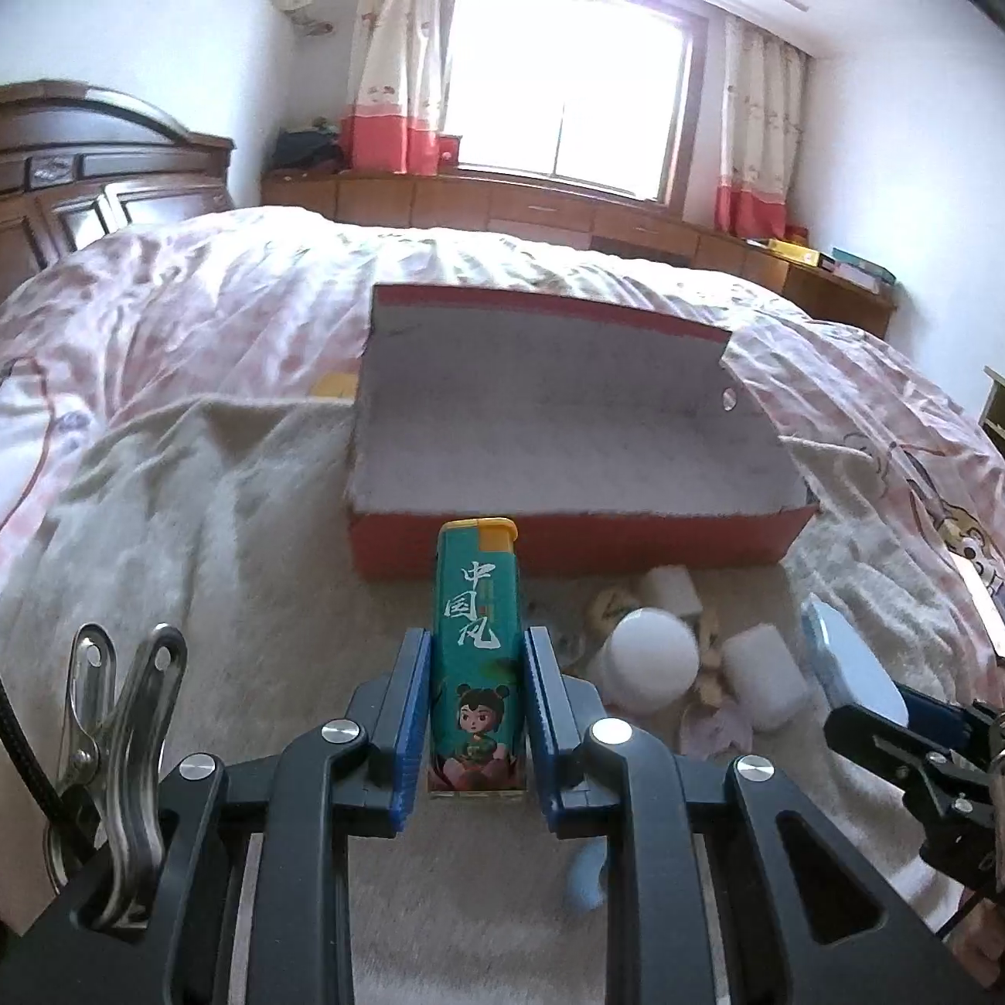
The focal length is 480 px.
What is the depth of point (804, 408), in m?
0.428
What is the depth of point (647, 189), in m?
2.303
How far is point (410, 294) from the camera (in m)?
0.282
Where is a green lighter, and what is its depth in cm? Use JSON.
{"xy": [478, 659], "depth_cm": 11.2}
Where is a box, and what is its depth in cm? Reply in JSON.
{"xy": [556, 433], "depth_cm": 33.6}
